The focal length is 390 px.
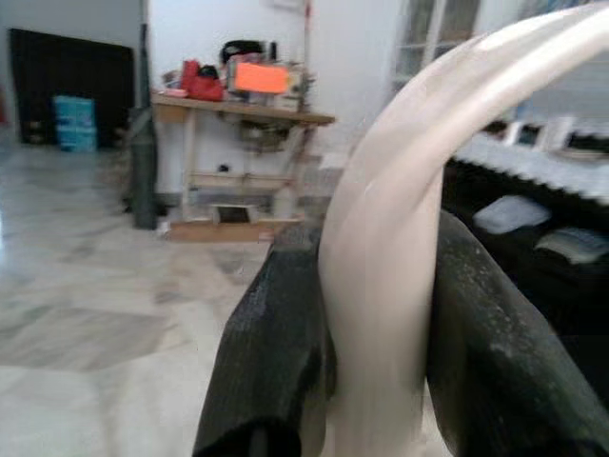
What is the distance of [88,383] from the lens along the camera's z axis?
0.97 m

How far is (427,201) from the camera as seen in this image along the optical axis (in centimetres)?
6.1

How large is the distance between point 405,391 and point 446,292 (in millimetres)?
23

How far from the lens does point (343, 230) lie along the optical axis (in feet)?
0.21

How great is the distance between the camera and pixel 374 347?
68mm

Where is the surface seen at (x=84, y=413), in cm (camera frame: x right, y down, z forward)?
(-51.9, 44.6, 90.1)

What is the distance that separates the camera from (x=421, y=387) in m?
0.07

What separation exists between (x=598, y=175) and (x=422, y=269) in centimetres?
139.2

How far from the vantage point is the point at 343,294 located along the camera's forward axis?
0.07m

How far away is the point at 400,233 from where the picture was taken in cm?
6.0

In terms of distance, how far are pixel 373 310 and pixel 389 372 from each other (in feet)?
0.05

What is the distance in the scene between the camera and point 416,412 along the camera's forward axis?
0.08 metres

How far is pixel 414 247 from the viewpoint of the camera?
0.06 m

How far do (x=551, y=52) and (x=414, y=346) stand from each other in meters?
0.06

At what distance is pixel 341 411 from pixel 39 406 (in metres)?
1.11

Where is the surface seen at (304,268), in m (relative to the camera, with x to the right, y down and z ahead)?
(0.000, 0.008, 0.068)

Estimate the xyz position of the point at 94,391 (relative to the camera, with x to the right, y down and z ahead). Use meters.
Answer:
(-0.523, 0.418, 0.952)
